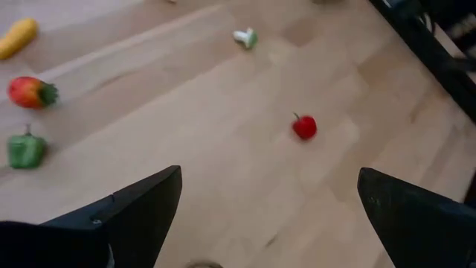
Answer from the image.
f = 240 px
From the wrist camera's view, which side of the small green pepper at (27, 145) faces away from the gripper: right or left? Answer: left
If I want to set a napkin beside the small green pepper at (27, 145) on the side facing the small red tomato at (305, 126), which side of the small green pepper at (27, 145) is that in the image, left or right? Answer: right
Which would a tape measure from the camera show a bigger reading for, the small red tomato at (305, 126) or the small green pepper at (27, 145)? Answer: the small red tomato
